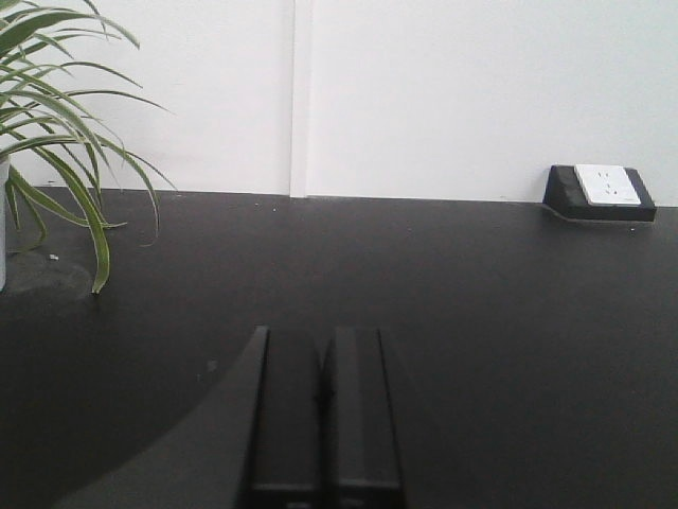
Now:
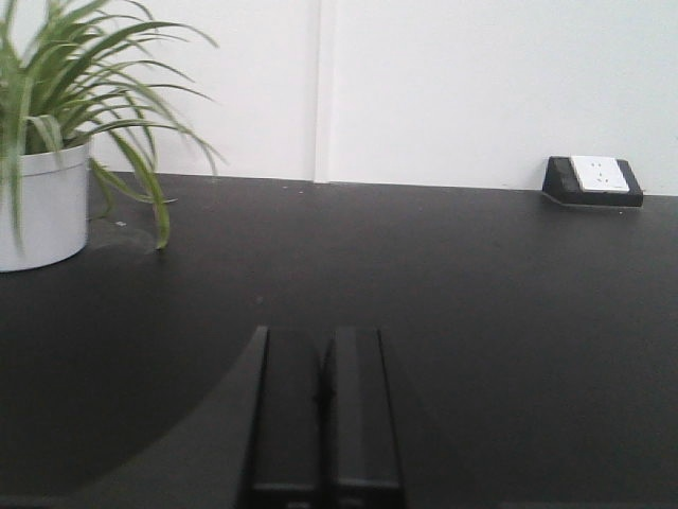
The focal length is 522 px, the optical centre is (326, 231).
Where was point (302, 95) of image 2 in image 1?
[274, 99]
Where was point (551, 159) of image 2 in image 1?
[553, 168]
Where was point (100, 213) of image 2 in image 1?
[32, 243]
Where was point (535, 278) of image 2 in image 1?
[550, 321]
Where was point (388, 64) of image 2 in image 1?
[371, 63]
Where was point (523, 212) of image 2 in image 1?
[526, 231]
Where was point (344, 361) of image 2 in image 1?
on the gripper
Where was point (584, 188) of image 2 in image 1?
[590, 201]
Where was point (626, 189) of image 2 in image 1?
[637, 202]
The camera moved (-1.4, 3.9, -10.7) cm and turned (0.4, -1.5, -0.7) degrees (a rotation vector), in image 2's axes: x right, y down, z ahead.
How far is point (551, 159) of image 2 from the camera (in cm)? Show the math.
Match in image 1: (553, 168)
Lens distortion: small
Corrected for the turn = (553, 168) rotated by (-0.4, 1.5, 0.7) degrees = (570, 174)
Parallax in x = 570 - 551 = 19 px
Pixels from centre = 570 - 326 = 244 px
Depth = (focal length * move right - pixels from centre * move ahead) / parallax = (522 * (-1.4) - 244 * (-10.7)) / 19 = (-730.8 - (-2610.8)) / 19 = 1880 / 19 = 98.9 cm
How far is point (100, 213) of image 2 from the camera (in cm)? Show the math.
Match in image 1: (32, 243)
Lens distortion: small
Corrected for the turn = (32, 243) rotated by (-0.4, 1.5, 0.7) degrees = (50, 243)
Parallax in x = 50 - 100 = -50 px
Pixels from centre = 50 - 326 = -276 px
Depth = (focal length * move right - pixels from centre * move ahead) / parallax = (522 * (-1.4) - (-276) * (-10.7)) / (-50) = (-730.8 - 2953.2) / (-50) = -3684 / (-50) = 73.7 cm
